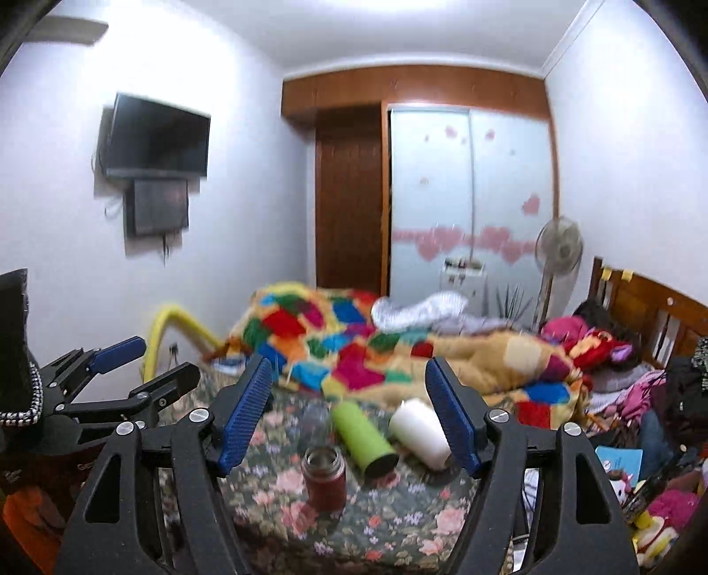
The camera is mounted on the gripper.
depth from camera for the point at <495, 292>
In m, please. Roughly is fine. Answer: 2.1 meters
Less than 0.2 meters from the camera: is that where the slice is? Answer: not found
